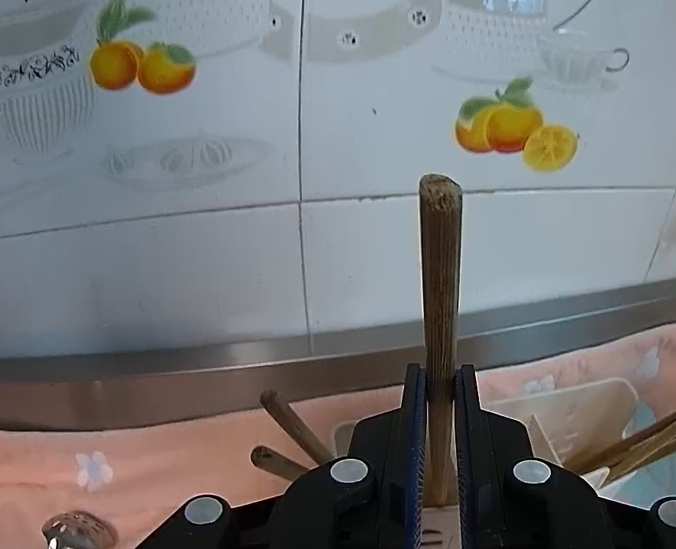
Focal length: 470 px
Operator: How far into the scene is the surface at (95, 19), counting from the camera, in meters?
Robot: The surface at (95, 19) sits about 0.211 meters away.
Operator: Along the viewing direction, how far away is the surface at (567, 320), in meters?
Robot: 0.367 meters, roughly.
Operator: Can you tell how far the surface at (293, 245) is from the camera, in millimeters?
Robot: Roughly 314 millimeters from the viewpoint.
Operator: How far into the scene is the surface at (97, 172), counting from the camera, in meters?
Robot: I'd estimate 0.262 meters.
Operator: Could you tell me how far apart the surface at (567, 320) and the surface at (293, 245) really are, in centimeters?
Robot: It's about 23.8 centimeters.
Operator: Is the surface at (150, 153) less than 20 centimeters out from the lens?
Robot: No.
